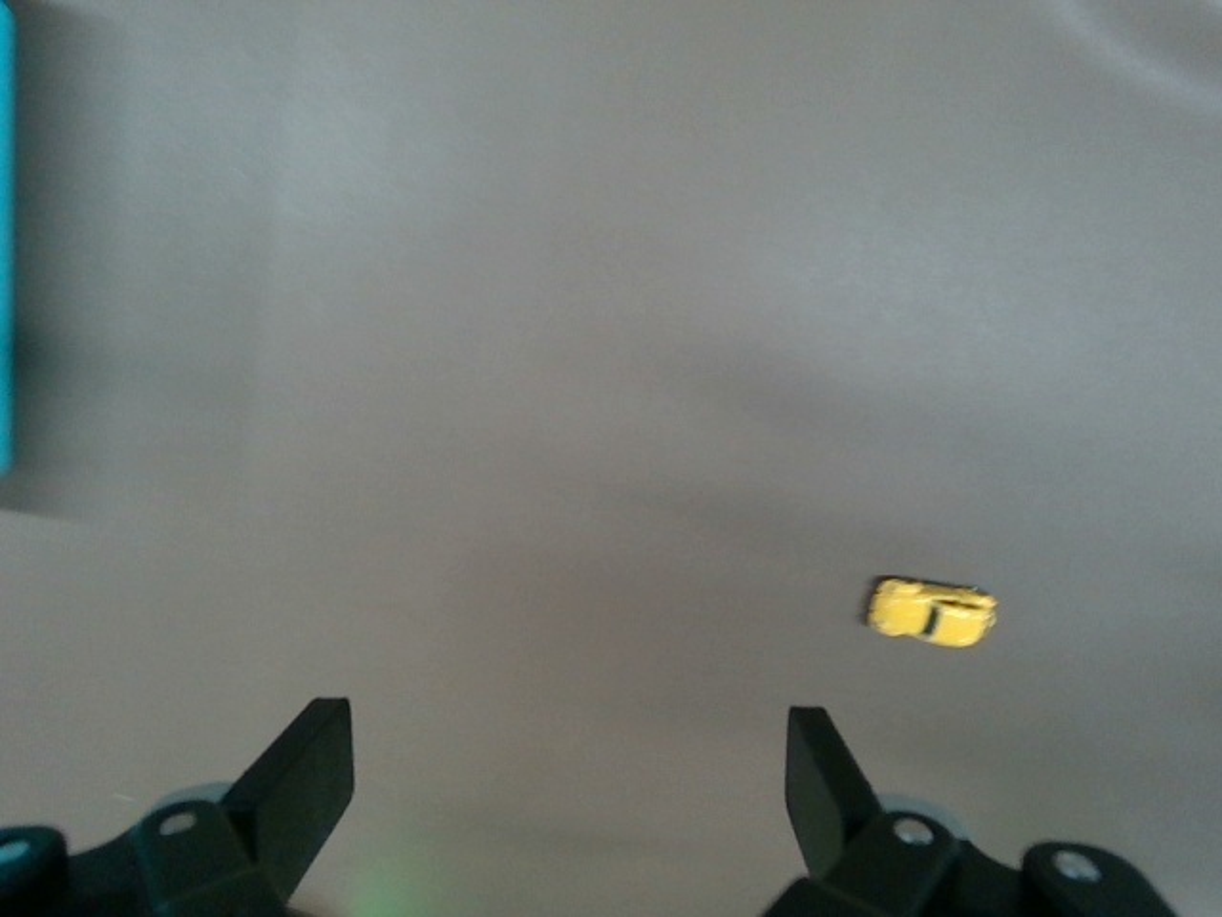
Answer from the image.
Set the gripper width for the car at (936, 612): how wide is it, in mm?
49

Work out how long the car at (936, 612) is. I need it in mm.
107

